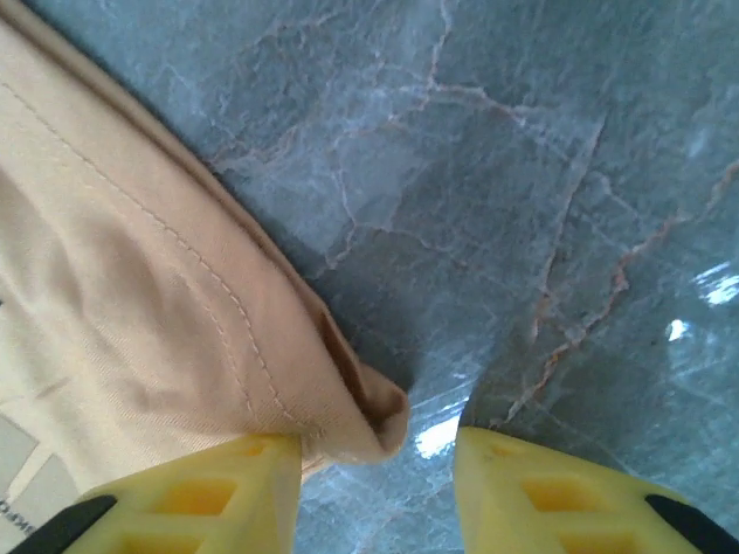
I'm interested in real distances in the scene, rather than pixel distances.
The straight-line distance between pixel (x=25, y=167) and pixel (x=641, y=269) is 114mm.
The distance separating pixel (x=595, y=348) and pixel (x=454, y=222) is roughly 32mm.
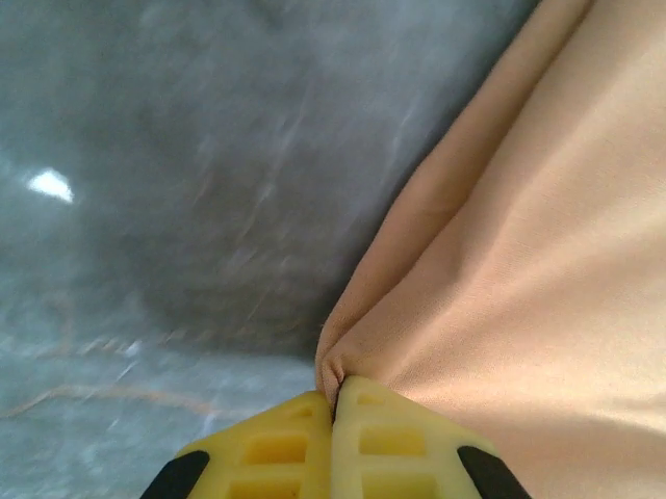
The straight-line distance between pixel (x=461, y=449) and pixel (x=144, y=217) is 67mm.
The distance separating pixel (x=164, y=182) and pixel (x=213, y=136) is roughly 12mm.
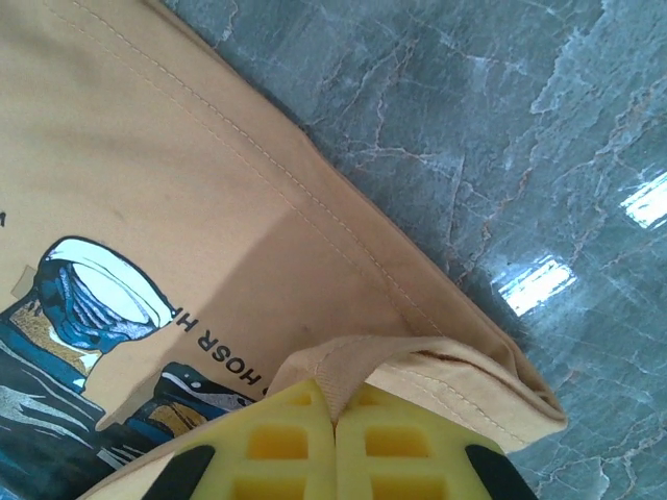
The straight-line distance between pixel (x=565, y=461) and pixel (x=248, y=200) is 150mm.
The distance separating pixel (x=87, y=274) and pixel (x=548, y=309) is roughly 161mm.
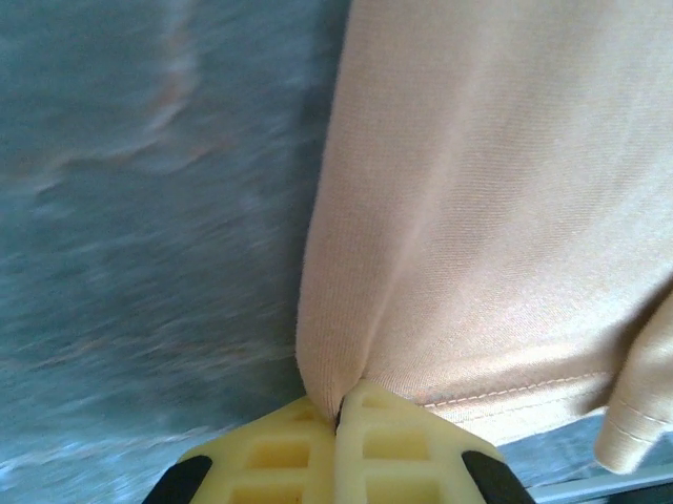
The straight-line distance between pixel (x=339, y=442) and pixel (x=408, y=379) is 37mm.
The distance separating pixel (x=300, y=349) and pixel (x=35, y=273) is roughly 45mm.
